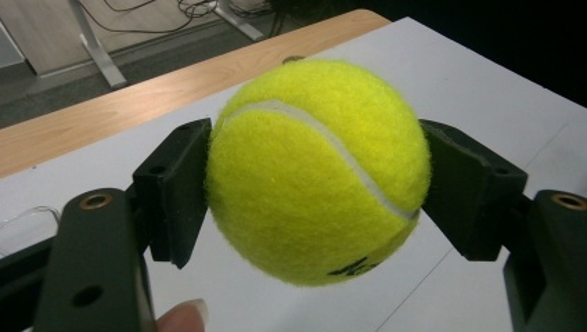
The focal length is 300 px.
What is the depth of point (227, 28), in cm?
183.8
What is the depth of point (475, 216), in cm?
8.0
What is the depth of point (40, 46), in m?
1.502
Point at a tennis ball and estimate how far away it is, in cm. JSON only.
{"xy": [319, 169], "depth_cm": 7.5}
